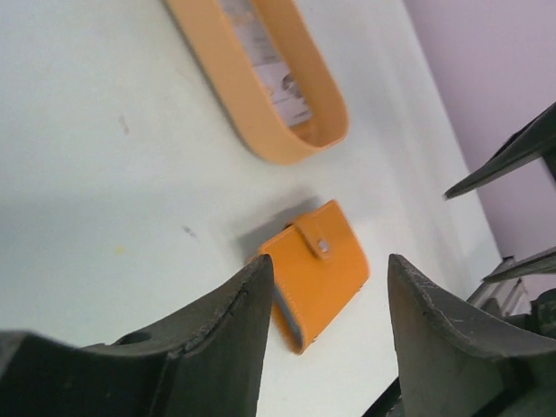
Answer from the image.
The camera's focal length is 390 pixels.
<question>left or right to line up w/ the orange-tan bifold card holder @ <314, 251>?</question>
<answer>Left.</answer>
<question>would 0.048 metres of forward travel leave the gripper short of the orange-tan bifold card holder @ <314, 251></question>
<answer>Yes.</answer>
